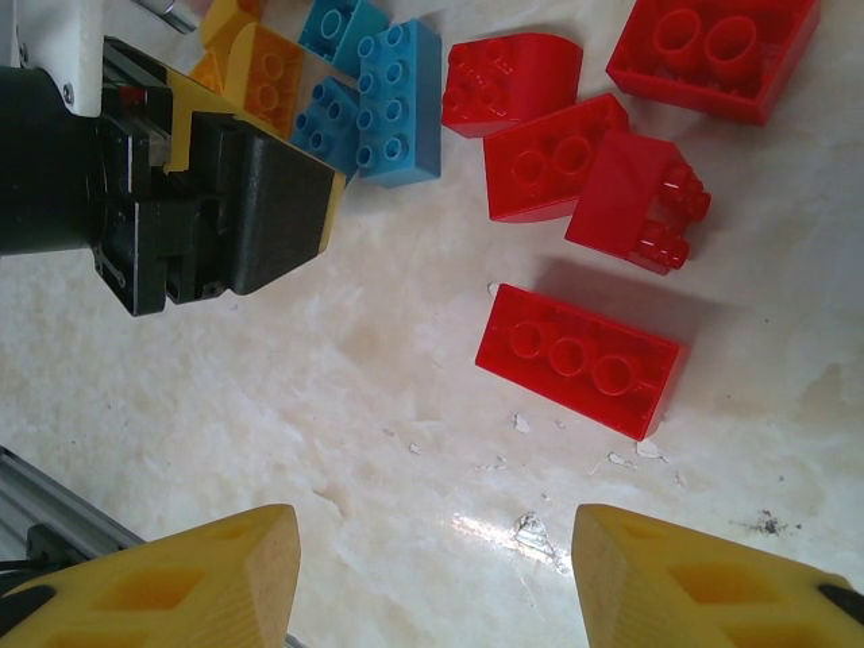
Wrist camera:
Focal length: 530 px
| side offset from the gripper to the long red brick at (581, 358) (mm; use signs: + is right) | 49 |
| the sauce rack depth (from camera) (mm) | not in frame |
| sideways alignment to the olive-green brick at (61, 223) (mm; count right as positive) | not in the image |
